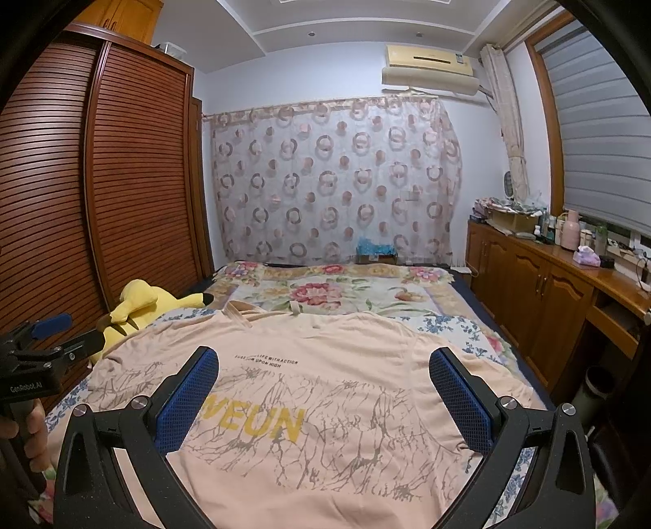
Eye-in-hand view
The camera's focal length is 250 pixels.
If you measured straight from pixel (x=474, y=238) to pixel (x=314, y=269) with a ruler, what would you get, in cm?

around 137.6 cm

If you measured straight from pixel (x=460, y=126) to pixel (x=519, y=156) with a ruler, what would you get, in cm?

around 57.4 cm

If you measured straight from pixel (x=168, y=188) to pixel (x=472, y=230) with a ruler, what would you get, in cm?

around 218.5 cm

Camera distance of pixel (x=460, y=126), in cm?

around 165.1 cm

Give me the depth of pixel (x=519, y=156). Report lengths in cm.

around 135.6 cm

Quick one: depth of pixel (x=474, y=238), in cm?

around 183.4 cm

